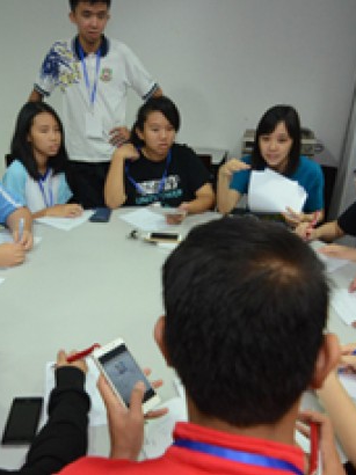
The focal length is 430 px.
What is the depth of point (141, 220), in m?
2.13
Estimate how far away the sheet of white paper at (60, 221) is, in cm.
209.6
